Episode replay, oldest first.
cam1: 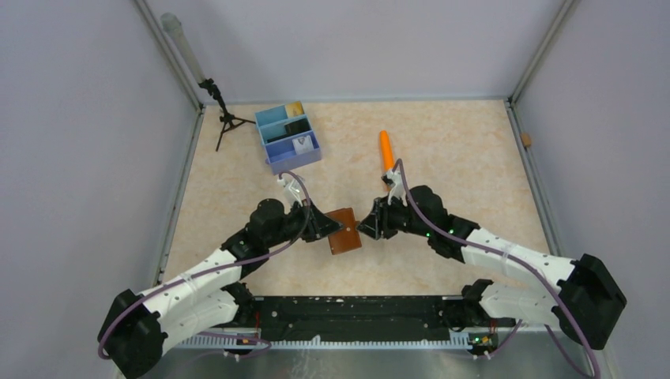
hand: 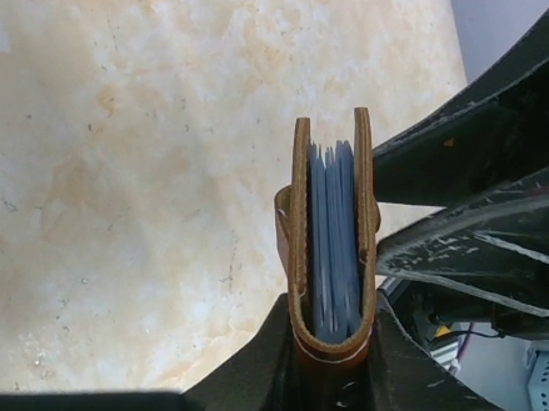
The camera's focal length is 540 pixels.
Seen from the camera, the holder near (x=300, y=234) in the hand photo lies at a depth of 4.4 inches.
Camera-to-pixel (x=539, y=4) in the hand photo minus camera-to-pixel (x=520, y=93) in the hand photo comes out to 17.9 inches.
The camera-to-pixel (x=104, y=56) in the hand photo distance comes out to 11.1 inches.
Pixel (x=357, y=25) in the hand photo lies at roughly 18.7 inches from the camera.
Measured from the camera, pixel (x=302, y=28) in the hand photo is 16.2 inches away.
